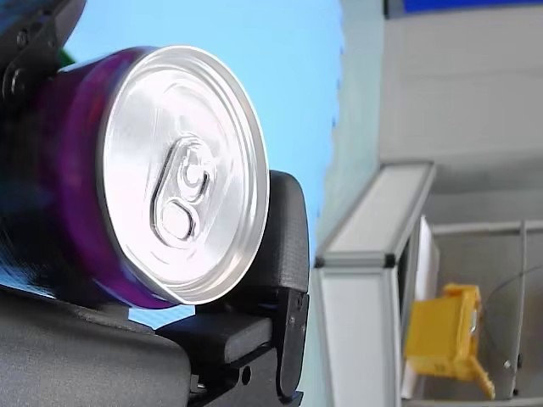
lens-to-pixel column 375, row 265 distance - 1.40 m
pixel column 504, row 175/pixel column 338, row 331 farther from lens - pixel column 504, row 175
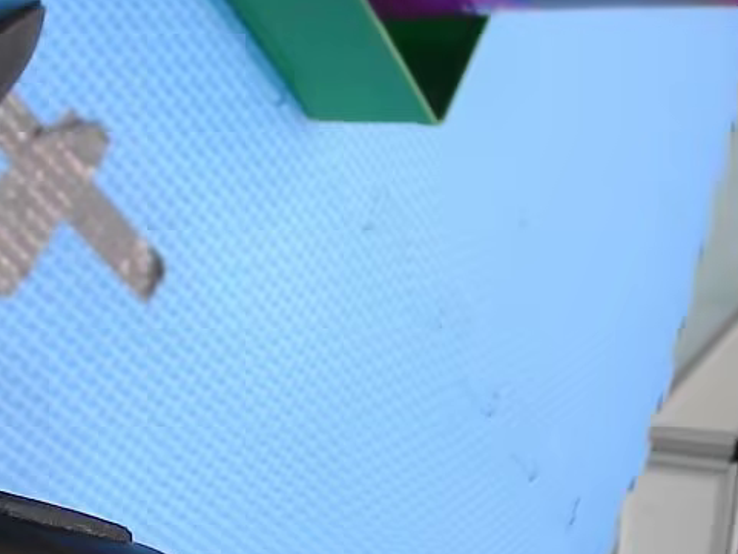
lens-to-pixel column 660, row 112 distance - 0.64 m
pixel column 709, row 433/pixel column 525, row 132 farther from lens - pixel column 709, row 433
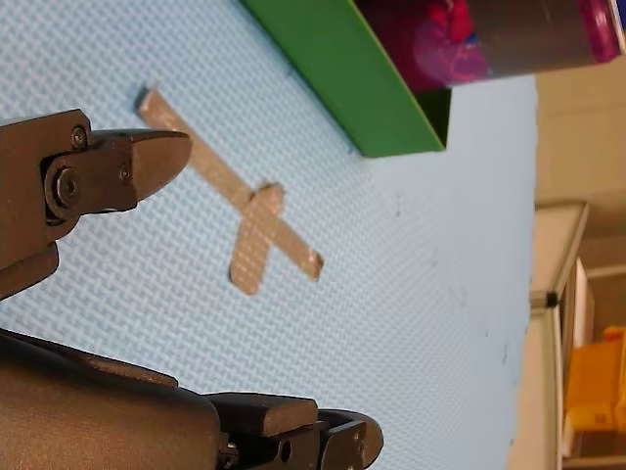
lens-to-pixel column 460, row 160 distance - 0.58 m
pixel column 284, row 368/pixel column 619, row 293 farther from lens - pixel column 619, row 293
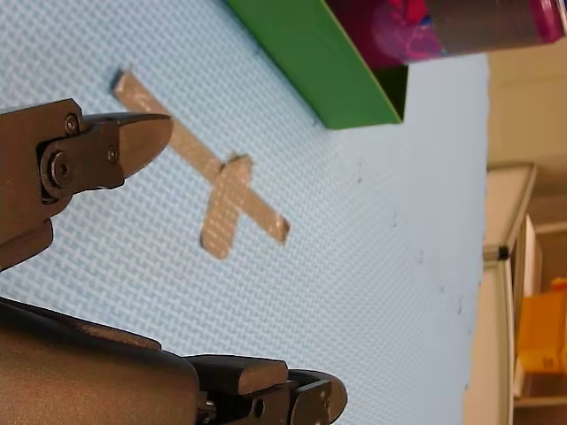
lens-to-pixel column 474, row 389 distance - 1.53 m
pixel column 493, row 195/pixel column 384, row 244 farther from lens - pixel column 493, row 195
